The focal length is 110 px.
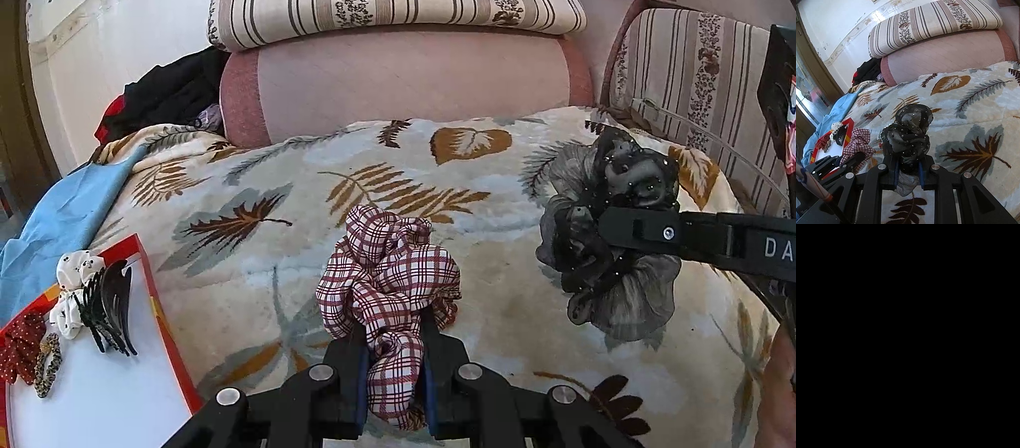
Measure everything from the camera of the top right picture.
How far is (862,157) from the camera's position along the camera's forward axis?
0.170m

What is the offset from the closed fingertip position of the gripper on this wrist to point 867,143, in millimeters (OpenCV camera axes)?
(-77, 14, 54)

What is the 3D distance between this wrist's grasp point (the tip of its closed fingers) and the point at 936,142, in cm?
10.0

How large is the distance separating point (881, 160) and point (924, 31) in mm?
503

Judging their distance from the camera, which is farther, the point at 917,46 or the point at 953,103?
the point at 917,46

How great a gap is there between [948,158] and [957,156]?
0.019 m

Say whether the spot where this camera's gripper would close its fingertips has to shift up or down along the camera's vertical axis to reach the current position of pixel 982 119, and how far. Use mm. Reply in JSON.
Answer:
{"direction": "up", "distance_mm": 31}

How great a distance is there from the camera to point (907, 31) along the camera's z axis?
0.390m

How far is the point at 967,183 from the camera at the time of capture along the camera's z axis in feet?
0.167

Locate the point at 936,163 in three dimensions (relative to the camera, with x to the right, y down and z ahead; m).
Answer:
(0.052, 0.091, 0.171)

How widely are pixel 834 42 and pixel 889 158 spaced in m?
1.375

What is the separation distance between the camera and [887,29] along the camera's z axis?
45.2 centimetres

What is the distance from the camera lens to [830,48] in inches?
33.75

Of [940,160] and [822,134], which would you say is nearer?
[940,160]

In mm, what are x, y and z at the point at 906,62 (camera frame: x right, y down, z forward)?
(-7, -259, 517)

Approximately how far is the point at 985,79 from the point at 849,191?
0.415m

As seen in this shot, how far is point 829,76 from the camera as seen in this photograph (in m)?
1.023

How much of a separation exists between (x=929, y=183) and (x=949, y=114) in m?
0.209

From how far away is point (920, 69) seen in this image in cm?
50.8

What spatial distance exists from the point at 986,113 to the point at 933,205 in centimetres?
21.3

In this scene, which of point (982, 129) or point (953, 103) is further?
point (953, 103)

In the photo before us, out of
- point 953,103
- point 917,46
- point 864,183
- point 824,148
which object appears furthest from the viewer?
point 917,46

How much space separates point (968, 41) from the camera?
0.337 m

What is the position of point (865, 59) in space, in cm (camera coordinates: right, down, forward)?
(-40.3, -51.2, 87.9)

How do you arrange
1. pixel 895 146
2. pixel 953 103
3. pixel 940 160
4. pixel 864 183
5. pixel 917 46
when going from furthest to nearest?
pixel 917 46
pixel 953 103
pixel 940 160
pixel 895 146
pixel 864 183

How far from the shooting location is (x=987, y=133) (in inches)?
6.37

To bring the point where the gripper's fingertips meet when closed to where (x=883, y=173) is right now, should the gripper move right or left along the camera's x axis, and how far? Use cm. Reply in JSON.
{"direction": "left", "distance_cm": 1.8}
